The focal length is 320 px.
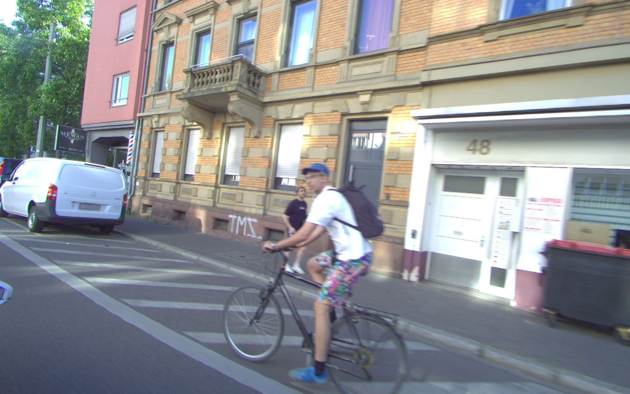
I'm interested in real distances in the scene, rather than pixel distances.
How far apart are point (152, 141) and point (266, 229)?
8.01 metres

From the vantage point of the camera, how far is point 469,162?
667 cm

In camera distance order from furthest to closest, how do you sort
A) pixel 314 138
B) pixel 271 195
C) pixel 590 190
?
pixel 271 195
pixel 314 138
pixel 590 190

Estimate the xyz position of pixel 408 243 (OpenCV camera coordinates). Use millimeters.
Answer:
(2087, 828, 7329)

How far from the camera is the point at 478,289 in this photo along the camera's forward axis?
6912 mm

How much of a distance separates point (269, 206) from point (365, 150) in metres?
3.37

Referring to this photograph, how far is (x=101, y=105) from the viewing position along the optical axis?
650 inches

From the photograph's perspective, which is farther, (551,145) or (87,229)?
(87,229)

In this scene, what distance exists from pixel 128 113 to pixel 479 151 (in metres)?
14.8

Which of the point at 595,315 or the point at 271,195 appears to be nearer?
the point at 595,315

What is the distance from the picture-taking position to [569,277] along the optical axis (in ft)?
16.5

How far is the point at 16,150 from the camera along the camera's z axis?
27.7 m

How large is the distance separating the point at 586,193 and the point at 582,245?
6.28ft

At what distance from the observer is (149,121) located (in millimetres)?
14162

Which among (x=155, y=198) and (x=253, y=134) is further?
(x=155, y=198)

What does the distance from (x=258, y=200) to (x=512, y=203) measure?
22.1 feet

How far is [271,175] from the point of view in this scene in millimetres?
10058

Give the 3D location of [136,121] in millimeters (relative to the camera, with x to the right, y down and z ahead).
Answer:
(-8169, -3660, 14667)

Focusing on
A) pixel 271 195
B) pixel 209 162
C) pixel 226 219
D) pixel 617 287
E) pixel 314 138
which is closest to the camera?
pixel 617 287

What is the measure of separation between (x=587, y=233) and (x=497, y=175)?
189 cm

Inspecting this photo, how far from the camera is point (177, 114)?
12.9 meters

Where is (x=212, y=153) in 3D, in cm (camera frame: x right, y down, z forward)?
(-369, -178, 1150)

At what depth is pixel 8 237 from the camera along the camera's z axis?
7.42 meters
